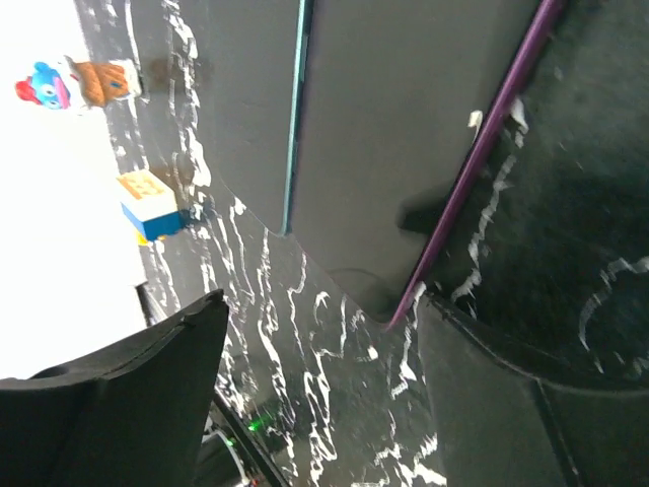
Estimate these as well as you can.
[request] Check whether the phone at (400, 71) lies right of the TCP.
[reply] Yep
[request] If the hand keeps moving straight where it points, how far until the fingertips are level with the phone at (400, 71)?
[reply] 0.039 metres
